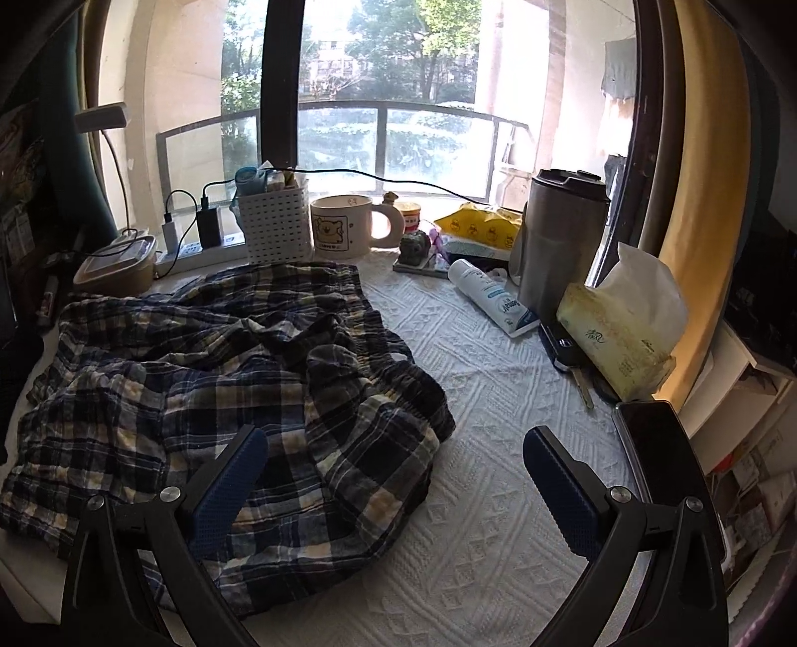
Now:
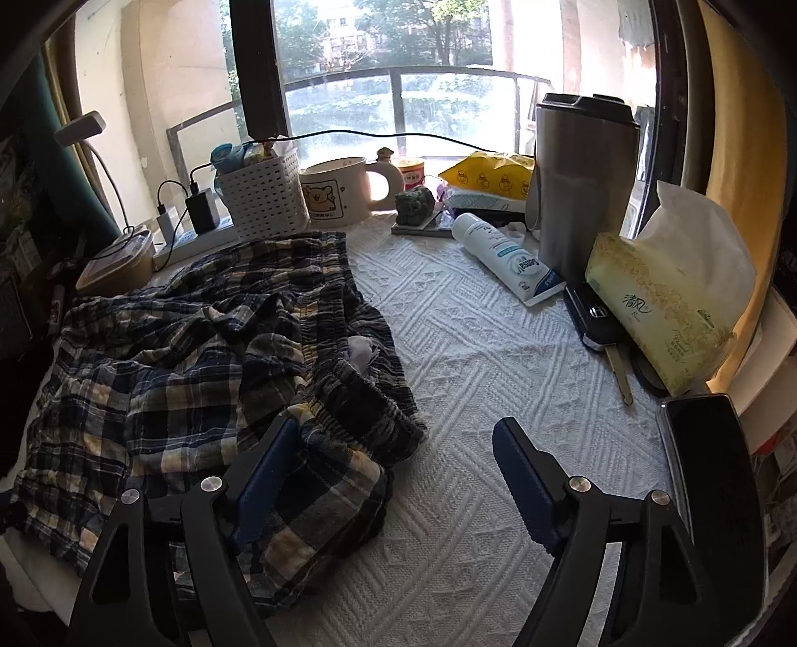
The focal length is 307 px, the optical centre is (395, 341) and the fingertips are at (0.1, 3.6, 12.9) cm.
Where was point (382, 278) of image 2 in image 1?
[392, 309]
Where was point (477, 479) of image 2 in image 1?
[488, 458]
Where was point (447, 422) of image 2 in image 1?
[461, 419]
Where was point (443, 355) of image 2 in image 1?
[451, 372]
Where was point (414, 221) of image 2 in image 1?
[414, 261]
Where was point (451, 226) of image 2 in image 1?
[447, 269]
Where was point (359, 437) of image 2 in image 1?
[428, 417]
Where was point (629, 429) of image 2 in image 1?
[592, 425]
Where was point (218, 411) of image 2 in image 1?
[269, 410]
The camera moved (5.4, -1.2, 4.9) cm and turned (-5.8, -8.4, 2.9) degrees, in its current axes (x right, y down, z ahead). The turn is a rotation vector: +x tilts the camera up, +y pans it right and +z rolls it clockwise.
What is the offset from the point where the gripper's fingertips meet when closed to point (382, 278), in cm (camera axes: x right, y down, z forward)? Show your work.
Match in image 1: (392, 309)
Lens distortion: small
With the camera's turn undone = (392, 309) rotated by (5.8, 8.4, -2.9) degrees = (435, 276)
Shift in x = 435 − 382 = 53 px
Pixels from centre = 435 − 395 = 40 px
Depth = (focal length × move right − pixels from centre × move ahead) ÷ shift = (307 × 5.4 − 40 × 4.9) ÷ 53 = (1657.8 − 196) ÷ 53 = 1461.8 ÷ 53 = 27.6 cm
Right of the camera = (x − centre x) × depth ÷ focal length = (382 − 395) × 27.6 ÷ 307 = -1.2 cm
Down from the camera = (y − centre y) × depth ÷ focal length = (278 − 341) × 27.6 ÷ 307 = -5.7 cm
Offset = (right, down, depth) − fingertips = (-1.2, -5.7, 27.6) − (0.1, 3.6, 12.9) = (-1.3, -9.3, 14.7) cm
Between the fingers? no
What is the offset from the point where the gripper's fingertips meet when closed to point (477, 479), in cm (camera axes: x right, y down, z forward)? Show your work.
Match in image 1: (488, 458)
Lens distortion: large, but it has little effect on this depth
With the camera's turn undone = (488, 458) rotated by (5.8, 8.4, -2.9) degrees = (541, 423)
Shift in x = 541 − 477 = 64 px
Pixels from centre = 541 − 395 = 146 px
Depth = (focal length × move right − pixels from centre × move ahead) ÷ shift = (307 × 5.4 − 146 × 4.9) ÷ 64 = (1657.8 − 715.4) ÷ 64 = 942.4 ÷ 64 = 14.7 cm
Right of the camera ≈ 4.4 cm
Down from the camera ≈ 7.3 cm
Offset = (right, down, depth) − fingertips = (4.4, 7.3, 14.7) − (0.1, 3.6, 12.9) = (4.3, 3.7, 1.8) cm
Between the fingers? no
